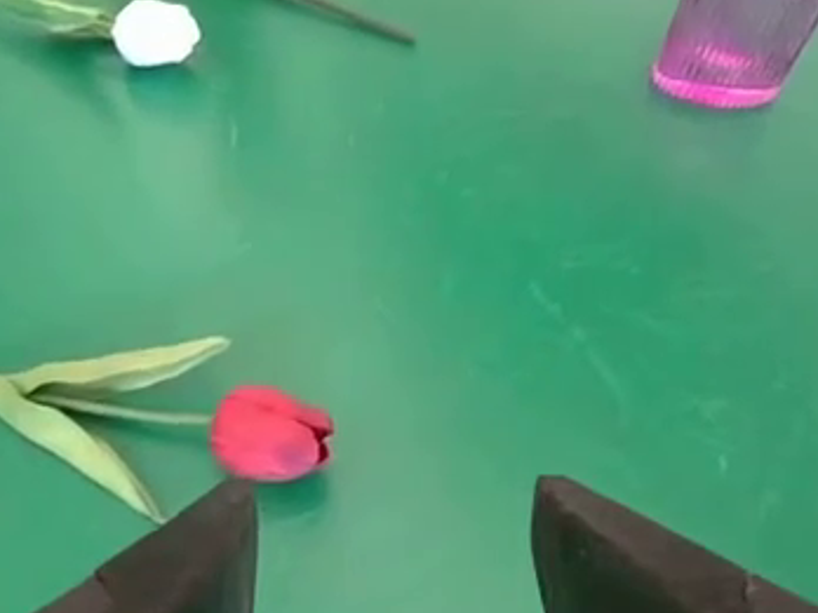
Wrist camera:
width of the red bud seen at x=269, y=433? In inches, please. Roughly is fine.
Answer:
2 inches
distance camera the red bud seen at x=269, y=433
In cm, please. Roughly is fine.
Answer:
28 centimeters
